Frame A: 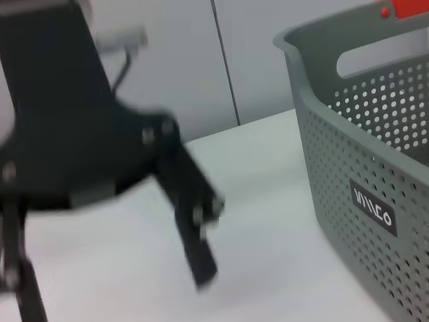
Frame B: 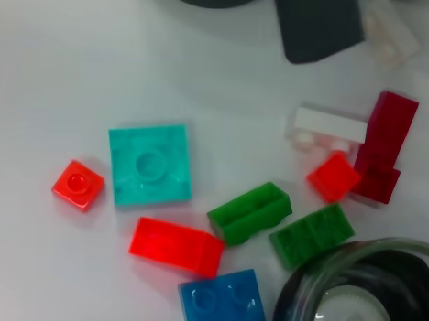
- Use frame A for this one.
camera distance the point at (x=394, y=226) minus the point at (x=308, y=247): -160 millimetres.
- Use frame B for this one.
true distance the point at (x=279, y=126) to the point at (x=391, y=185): 54 millimetres.
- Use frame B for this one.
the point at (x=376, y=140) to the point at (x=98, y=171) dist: 120 millimetres.
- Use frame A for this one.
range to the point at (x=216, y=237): 535 millimetres.
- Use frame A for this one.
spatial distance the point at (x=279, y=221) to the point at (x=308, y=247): 57 millimetres.
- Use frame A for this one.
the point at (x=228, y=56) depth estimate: 799 millimetres.
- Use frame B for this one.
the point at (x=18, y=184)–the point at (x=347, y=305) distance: 143 millimetres.
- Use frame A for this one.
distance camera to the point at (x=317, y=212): 491 millimetres.
